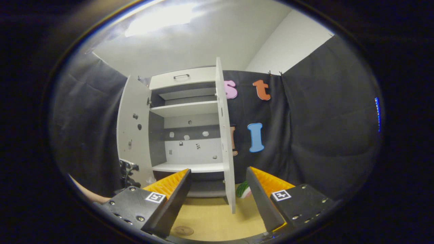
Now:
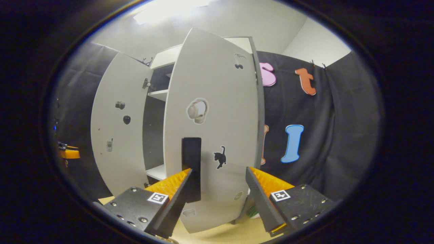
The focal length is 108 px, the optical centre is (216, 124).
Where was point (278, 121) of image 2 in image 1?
[241, 122]
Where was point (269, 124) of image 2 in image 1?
[234, 125]
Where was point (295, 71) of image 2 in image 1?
[253, 83]
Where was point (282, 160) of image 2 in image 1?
[250, 150]
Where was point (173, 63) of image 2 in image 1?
[168, 87]
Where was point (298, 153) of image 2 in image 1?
[262, 143]
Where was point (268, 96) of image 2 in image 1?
[231, 105]
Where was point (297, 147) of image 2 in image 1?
[260, 140]
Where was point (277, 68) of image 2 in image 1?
[238, 83]
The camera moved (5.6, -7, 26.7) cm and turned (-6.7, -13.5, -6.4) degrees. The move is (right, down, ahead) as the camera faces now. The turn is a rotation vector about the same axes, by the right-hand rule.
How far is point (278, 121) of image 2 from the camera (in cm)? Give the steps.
Same point in image 1: (241, 122)
Lens distortion: too large to triangulate
Depth ≈ 61.6 cm
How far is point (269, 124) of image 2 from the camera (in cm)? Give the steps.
Same point in image 1: (234, 125)
Lens distortion: small
Without the rotation = (234, 125) rotated by (6.7, 13.5, 6.4) degrees = (262, 116)
Parallax in y = 116 - 124 = -8 px, too small to triangulate
Depth ≈ 62.9 cm
